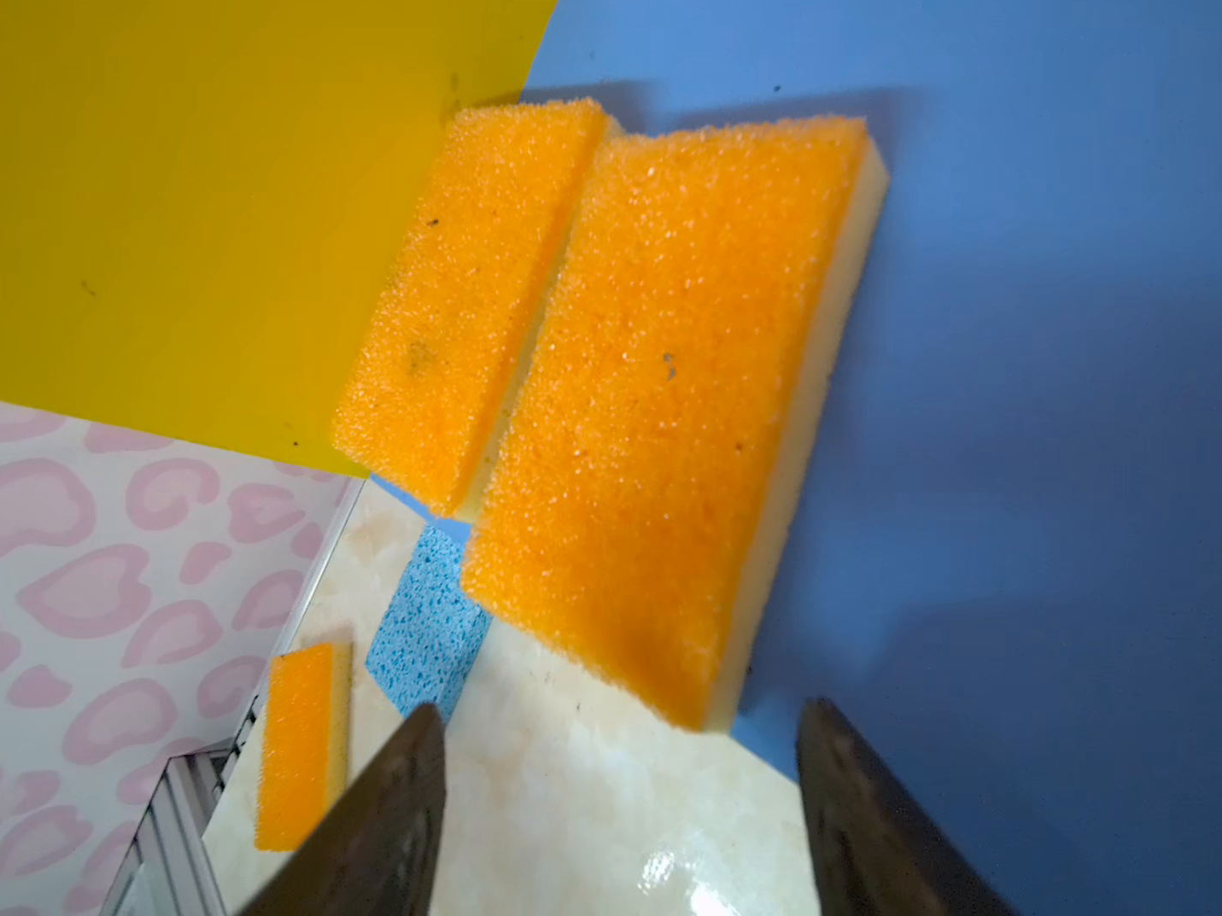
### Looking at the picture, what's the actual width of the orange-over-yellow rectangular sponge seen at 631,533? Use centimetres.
6.9

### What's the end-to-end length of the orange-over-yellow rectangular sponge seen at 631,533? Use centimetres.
11.3

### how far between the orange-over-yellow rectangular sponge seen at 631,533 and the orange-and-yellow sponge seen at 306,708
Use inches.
15.3

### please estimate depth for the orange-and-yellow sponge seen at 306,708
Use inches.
15.5

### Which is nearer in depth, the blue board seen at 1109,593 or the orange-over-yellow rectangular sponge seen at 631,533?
blue board

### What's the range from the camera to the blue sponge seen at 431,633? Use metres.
0.353

